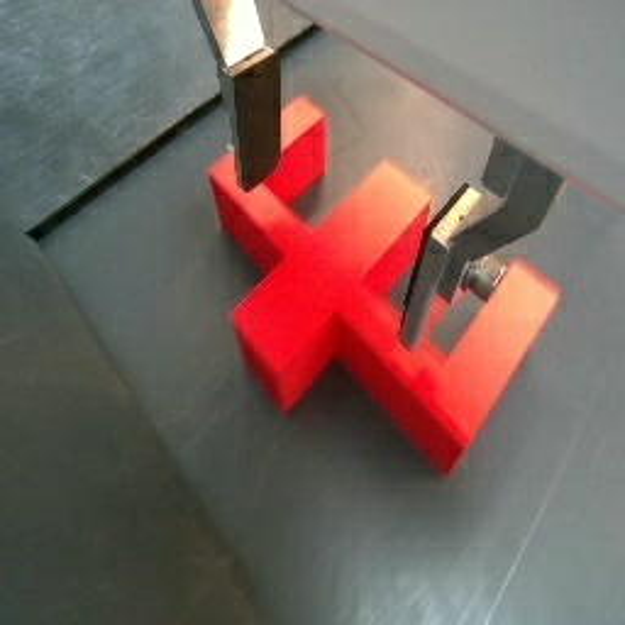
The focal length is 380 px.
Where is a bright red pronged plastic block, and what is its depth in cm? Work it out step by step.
Pixel: (321, 301)
Edges: (216, 195), (492, 404)
Size in pixels = sqrt((492 - 216)^2 + (404 - 195)^2) = 346 px
Real size: about 15.0 cm
Depth = focal length * real size / size in pixels = 380 * 15.0 / 346 = 16.5 cm
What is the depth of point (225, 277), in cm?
20.6
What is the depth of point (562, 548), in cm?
14.3
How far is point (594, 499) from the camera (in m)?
0.15
